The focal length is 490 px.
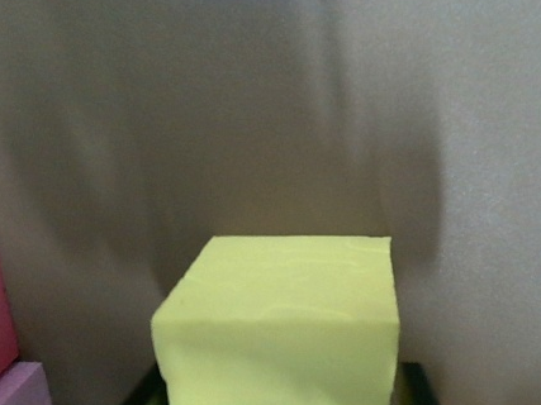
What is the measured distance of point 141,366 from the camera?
204 mm

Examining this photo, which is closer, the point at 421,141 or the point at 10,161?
the point at 421,141

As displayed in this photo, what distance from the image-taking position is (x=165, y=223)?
0.18 m

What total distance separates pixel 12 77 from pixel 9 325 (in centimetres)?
9.7

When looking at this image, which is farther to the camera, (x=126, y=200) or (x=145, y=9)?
(x=126, y=200)

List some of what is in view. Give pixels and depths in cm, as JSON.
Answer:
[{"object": "yellow block", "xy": [283, 366], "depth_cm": 12.3}]

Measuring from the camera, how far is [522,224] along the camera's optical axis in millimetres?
163

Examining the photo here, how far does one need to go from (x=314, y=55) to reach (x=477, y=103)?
55 mm

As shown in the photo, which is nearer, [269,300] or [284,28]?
[269,300]

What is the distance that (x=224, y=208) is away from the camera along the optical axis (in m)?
0.18

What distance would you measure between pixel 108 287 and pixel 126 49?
0.09 metres

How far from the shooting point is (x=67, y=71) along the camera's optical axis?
172 millimetres

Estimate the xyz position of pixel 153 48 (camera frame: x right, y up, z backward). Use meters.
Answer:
(-0.038, 0.050, -0.165)

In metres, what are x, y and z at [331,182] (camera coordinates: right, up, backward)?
(0.021, 0.007, -0.169)

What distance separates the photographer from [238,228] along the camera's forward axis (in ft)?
0.59

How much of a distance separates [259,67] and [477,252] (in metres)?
0.10

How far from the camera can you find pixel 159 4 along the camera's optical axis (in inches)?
6.33

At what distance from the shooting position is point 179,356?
127 millimetres
